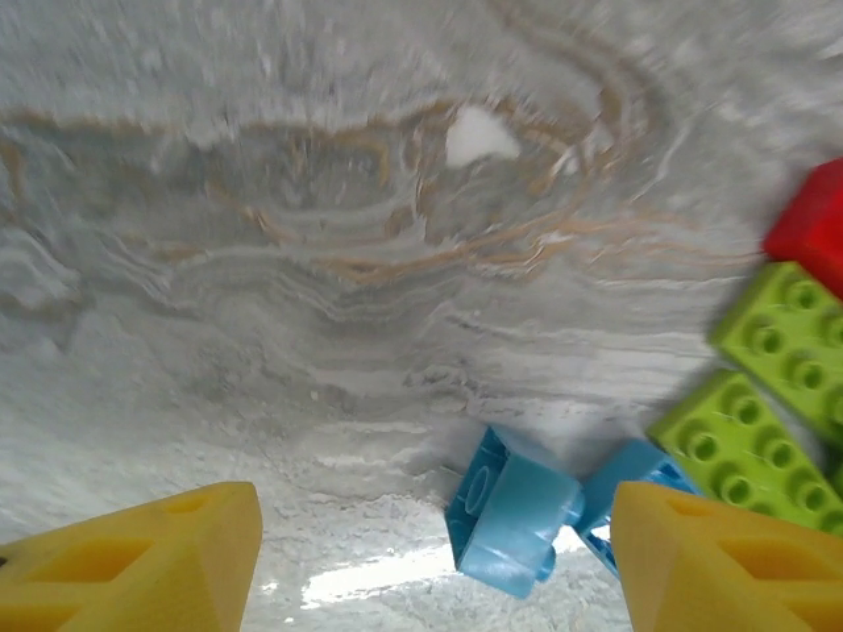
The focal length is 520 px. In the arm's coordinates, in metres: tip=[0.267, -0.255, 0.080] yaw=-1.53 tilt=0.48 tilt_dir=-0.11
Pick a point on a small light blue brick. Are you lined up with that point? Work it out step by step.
Small light blue brick: pixel (514, 515)
Spot straight below the gripper: (420, 441)
Gap right in the image ≈ 0.021 m
Gap up in the image ≈ -0.012 m
Image right, in the arm's axes = (cos(yaw), sin(yaw)) = (cos(-1.53), sin(-1.53)) = (0.041, -0.999)
Image up, in the arm's axes = (-sin(yaw), cos(yaw)) = (0.999, 0.041)
Move = gap right · image right + gap up · image up = 0.021 · (0.041, -0.999) + (-0.012) · (0.999, 0.041) = (-0.011, -0.021) m
Goal = tip + move = (0.267, -0.255) + (-0.011, -0.021) = (0.256, -0.276) m
Distance to move = √((-0.011)² + (-0.021)²) = 0.024 m
Lined up (within 0.02 m)? 0.024 ≥ 0.02, so no
